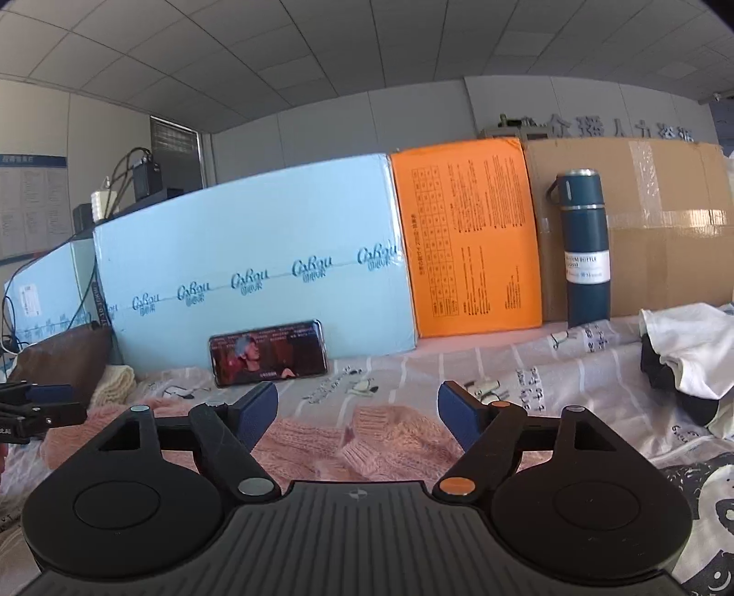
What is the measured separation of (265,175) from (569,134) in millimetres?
4427

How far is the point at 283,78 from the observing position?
2922mm

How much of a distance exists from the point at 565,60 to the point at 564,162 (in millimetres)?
3981

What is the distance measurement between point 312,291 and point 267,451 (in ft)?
0.80

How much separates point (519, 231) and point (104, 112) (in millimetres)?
3460

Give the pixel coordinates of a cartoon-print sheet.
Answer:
(551,366)

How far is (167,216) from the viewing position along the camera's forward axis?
42.8 cm

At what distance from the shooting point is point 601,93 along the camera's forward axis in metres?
2.97

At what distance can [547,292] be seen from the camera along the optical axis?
1.493ft

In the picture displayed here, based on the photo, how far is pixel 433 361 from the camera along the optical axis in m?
0.41

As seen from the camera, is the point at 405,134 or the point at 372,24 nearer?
the point at 372,24

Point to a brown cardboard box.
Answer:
(664, 229)

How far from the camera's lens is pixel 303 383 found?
0.42 meters

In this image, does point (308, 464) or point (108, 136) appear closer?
point (308, 464)

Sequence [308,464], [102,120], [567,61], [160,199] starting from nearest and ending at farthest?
[308,464] → [160,199] → [102,120] → [567,61]

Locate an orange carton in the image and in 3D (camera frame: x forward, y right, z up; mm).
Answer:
[468, 238], at (472, 165, 97)

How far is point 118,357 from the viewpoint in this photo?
0.46m

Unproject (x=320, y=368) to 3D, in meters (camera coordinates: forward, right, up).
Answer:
(0.445, -0.045, -0.083)

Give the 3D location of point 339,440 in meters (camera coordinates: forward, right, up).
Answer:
(0.261, -0.012, -0.108)

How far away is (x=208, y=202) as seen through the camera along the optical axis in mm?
428
